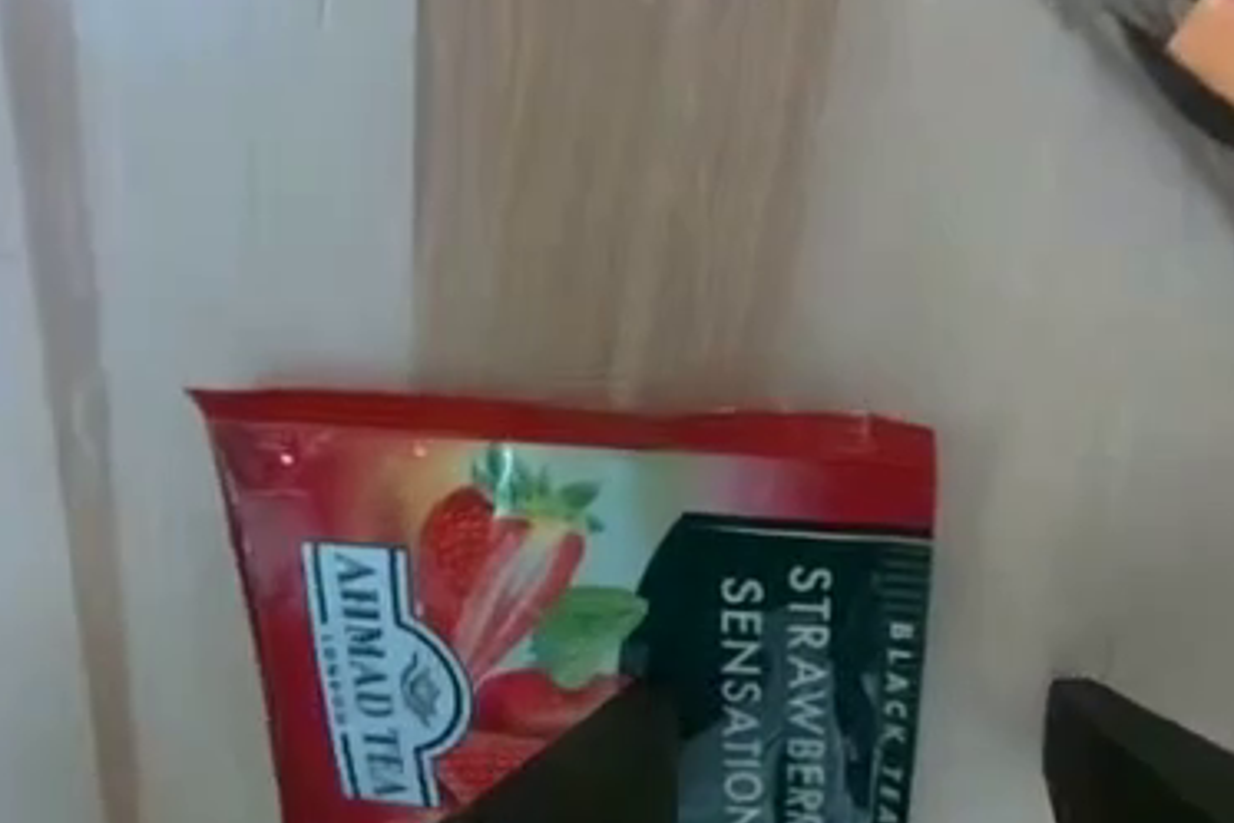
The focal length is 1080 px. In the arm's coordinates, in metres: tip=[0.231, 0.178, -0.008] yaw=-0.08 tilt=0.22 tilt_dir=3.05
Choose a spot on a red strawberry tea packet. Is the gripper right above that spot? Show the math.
Red strawberry tea packet: at (564, 672)
Spot straight below the gripper: (865, 710)
Gap right in the image ≈ -0.028 m
Gap up in the image ≈ 0.006 m
Image right, in the arm's axes = (cos(yaw), sin(yaw)) = (cos(-0.08), sin(-0.08)) = (0.997, -0.080)
Image up, in the arm's axes = (-sin(yaw), cos(yaw)) = (0.080, 0.997)
Move = gap right × image right + gap up × image up = -0.028 × (0.997, -0.080) + 0.006 × (0.080, 0.997) = (-0.027, 0.008) m
Goal = tip + move = (0.231, 0.178) + (-0.027, 0.008) = (0.204, 0.186) m
Distance to move = √((-0.027)² + 0.008²) = 0.028 m
Lined up (within 0.02 m)? 0.028 ≥ 0.02, so no
